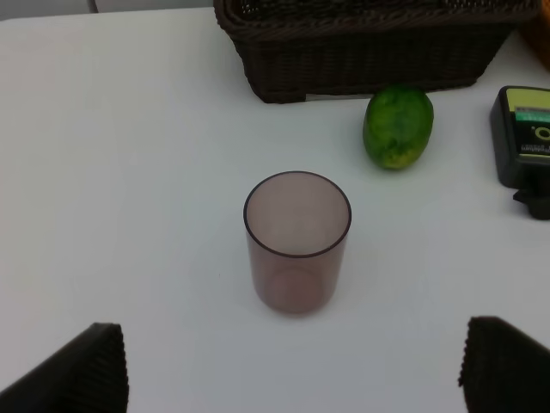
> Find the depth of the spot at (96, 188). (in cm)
Approx. 48.2 centimeters.
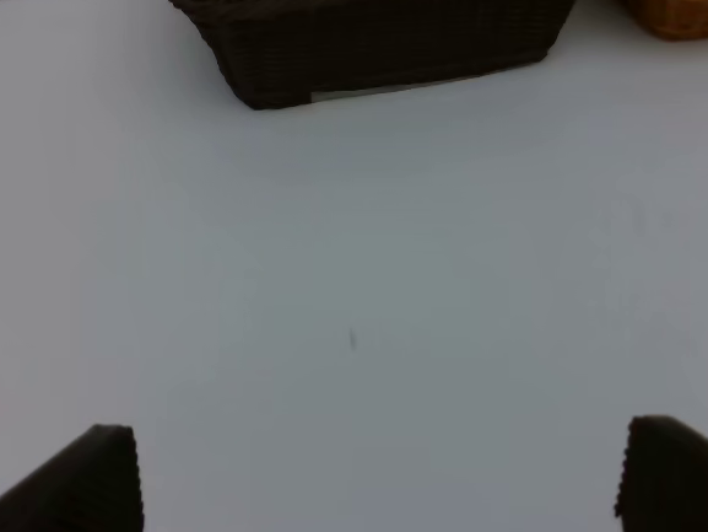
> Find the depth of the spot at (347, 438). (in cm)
Approx. 39.6 centimeters.
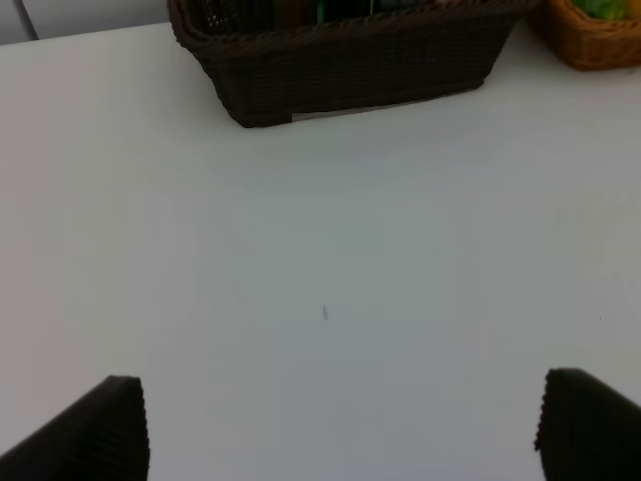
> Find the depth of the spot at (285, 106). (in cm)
Approx. 53.1 centimeters.
